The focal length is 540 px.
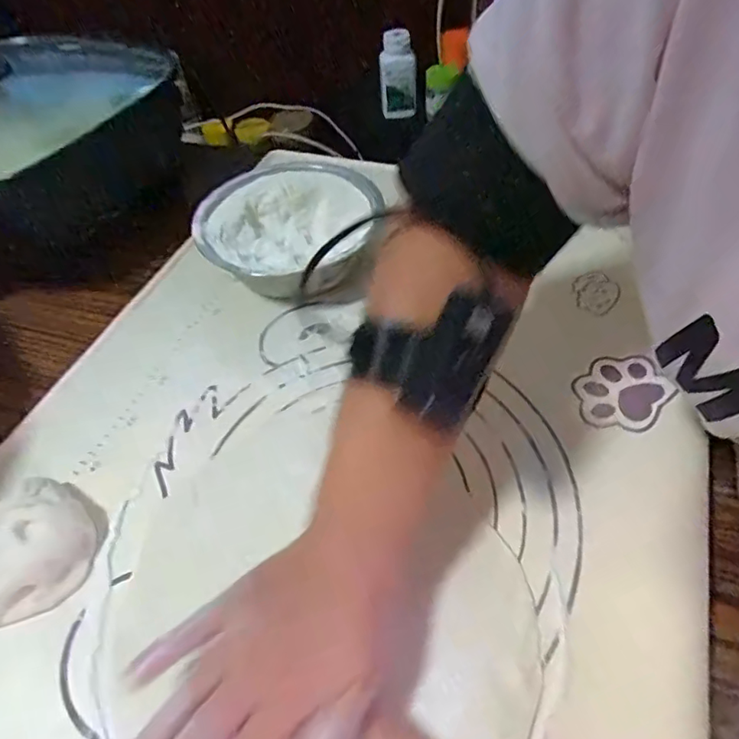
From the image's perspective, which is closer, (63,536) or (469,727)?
(469,727)

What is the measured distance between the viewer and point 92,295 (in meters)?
0.519

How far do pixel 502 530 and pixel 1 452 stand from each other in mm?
359

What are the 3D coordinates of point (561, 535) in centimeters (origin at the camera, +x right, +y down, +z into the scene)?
(12.3, 10.6, 34.4)

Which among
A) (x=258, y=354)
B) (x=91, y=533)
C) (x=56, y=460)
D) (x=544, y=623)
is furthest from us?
(x=258, y=354)

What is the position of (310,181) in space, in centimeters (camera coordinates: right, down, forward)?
(-5.8, -18.4, 52.9)

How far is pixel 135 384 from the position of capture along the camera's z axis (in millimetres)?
447

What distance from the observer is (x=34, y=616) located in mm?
331

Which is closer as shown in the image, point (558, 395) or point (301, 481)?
point (301, 481)

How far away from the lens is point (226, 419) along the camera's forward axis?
1.365 feet

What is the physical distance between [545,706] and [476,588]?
0.224ft

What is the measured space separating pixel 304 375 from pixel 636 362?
263 millimetres

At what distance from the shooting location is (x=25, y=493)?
0.349 m

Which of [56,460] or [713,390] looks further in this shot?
[56,460]

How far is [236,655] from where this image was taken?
26.8cm

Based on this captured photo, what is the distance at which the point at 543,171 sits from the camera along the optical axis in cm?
25.3

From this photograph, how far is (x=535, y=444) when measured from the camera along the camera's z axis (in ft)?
1.280

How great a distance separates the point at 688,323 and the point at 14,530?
1.300 ft

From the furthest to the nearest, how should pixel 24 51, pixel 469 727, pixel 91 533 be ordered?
1. pixel 24 51
2. pixel 91 533
3. pixel 469 727

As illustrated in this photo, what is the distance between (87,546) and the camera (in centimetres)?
35.0

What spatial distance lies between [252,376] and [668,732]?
355mm

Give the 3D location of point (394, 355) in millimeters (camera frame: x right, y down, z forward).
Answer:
(13, -7, 281)

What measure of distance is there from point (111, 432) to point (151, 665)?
0.198 m
